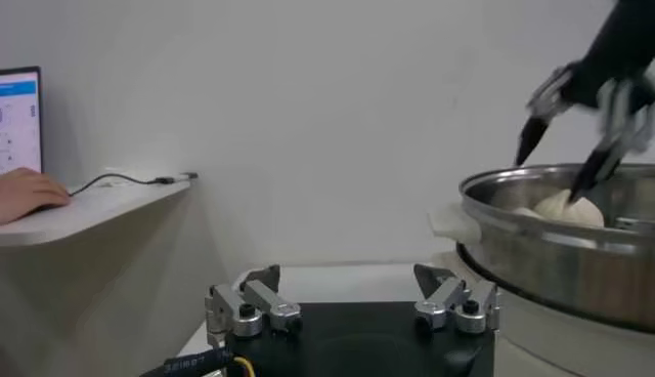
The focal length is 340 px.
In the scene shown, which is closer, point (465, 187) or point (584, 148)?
point (465, 187)

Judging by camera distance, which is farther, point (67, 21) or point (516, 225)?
point (67, 21)

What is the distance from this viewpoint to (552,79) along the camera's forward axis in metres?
0.360

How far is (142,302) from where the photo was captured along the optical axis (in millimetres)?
812

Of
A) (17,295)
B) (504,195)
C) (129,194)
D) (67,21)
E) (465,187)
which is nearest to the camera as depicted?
(465,187)

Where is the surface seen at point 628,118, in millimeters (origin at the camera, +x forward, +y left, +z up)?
(276, -247, 61)

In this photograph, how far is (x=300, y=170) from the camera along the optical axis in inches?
27.64

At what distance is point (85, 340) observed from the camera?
856mm

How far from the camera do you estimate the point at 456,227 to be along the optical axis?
13.17 inches

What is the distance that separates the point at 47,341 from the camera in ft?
2.855

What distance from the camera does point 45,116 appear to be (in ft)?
2.459

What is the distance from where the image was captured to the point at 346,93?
660mm

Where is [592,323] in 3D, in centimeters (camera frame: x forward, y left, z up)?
(24.2, -19.0, -9.5)

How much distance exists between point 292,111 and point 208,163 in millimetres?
216

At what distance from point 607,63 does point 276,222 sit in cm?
59.5

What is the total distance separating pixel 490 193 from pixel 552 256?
0.201 meters

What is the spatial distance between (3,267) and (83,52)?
0.586m
